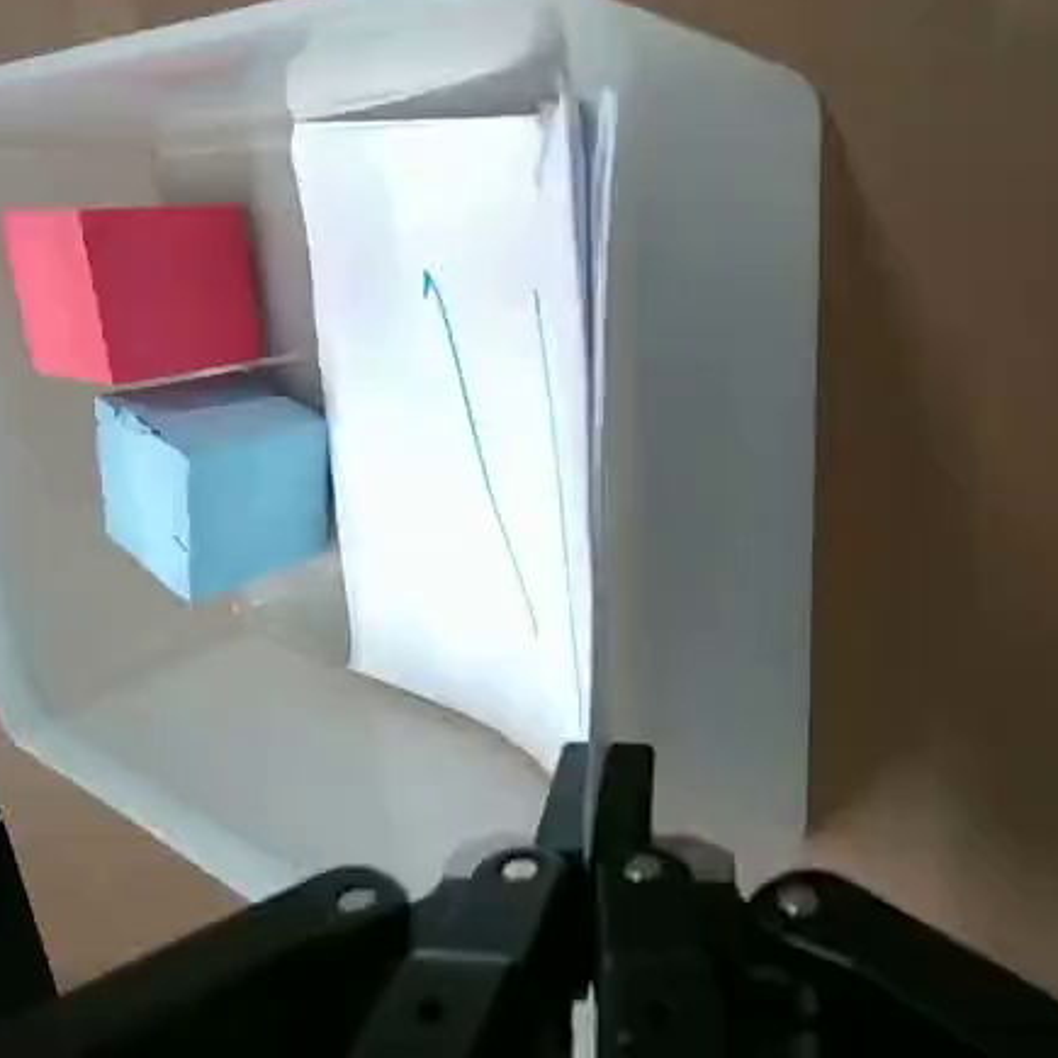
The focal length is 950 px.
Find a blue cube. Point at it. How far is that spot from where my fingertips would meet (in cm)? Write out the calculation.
Where the fingertips would meet: pixel (610, 794), depth ~ 15.6 cm
Blue cube: pixel (215, 485), depth ~ 33.1 cm
Forward = object depth - fingertip depth = 33.1 - 15.6 = 17.5 cm
Right of the fingertips ~ -14.8 cm
Down from the fingertips ~ -5.2 cm
Distance = sqrt(forward**2 + right**2 + down**2) = sqrt(17.5**2 + (-14.8)**2 + (-5.2)**2) = 23.5 cm
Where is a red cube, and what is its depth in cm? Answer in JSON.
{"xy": [137, 288], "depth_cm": 33.1}
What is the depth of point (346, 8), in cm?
16.2
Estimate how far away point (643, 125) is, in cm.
15.6
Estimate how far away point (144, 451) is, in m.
0.33
